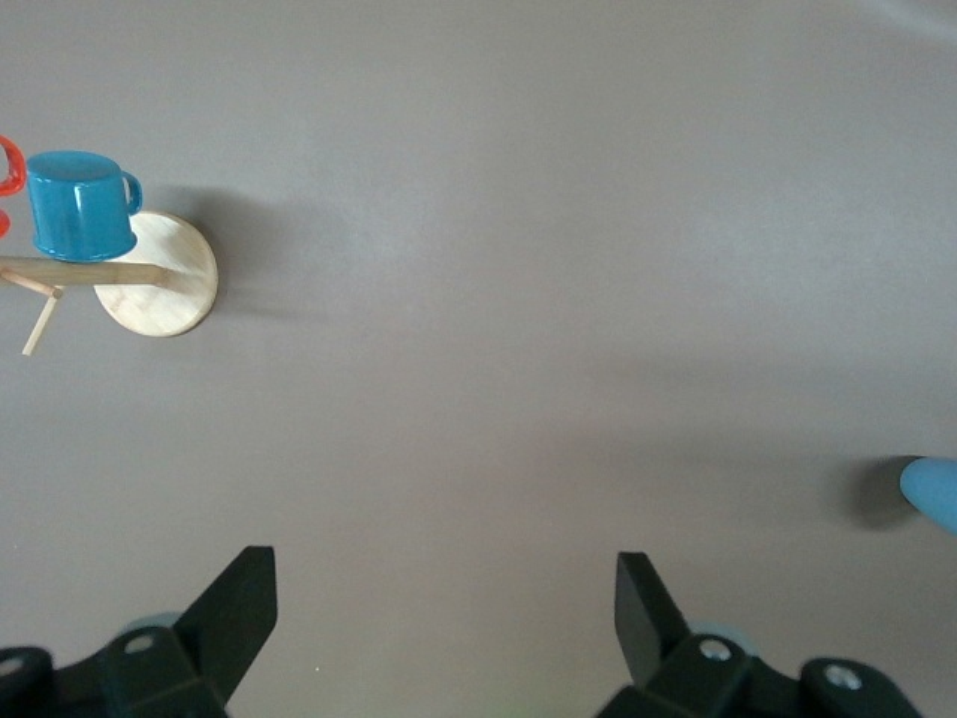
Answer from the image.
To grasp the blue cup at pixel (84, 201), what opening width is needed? Approximately 9 cm.
